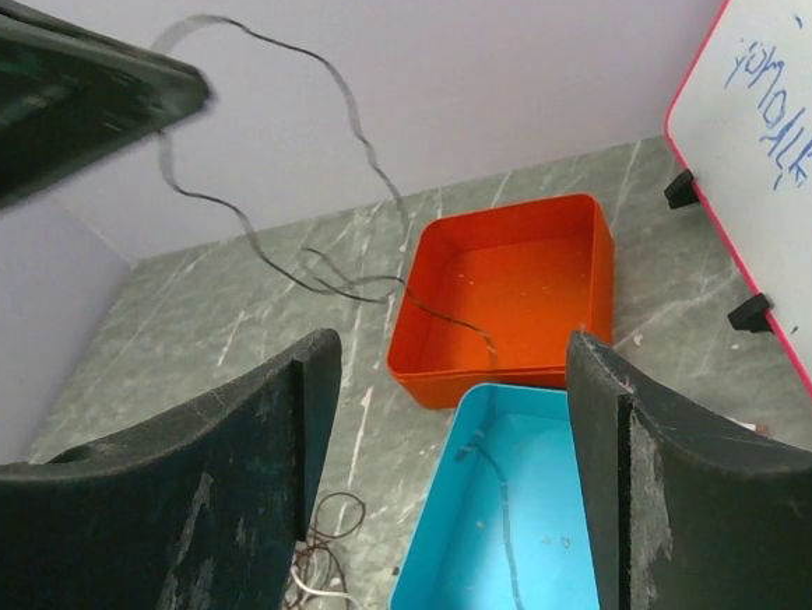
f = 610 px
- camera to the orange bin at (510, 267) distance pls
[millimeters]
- 617 mm
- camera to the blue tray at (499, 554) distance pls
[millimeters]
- 444 mm
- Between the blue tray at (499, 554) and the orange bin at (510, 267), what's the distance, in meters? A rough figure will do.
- 0.27 m
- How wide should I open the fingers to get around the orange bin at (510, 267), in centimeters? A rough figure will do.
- 20 cm
